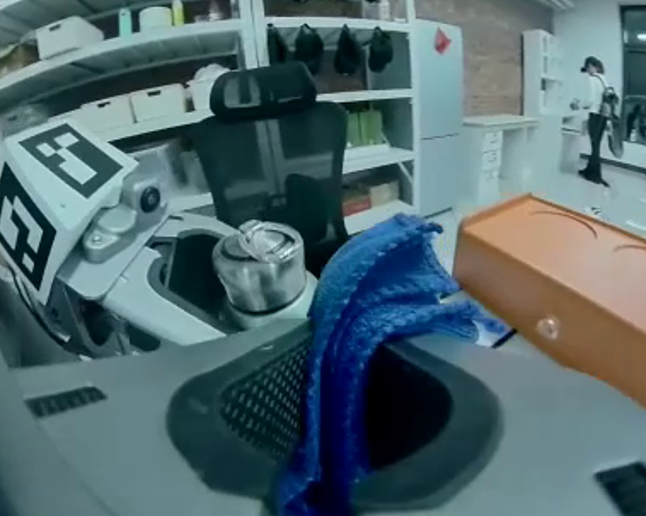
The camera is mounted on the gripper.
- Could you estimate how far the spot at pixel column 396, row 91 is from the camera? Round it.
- 132cm.
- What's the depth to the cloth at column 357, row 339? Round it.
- It's about 9cm away.
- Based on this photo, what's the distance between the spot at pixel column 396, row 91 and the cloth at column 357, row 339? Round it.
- Straight line: 168cm.
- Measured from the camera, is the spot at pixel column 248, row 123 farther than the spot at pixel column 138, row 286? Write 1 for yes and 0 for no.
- 1
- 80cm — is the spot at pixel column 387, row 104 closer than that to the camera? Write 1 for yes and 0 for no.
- 0
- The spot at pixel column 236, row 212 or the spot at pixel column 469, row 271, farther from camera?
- The spot at pixel column 236, row 212.
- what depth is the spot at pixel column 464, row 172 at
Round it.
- About 219cm from the camera.
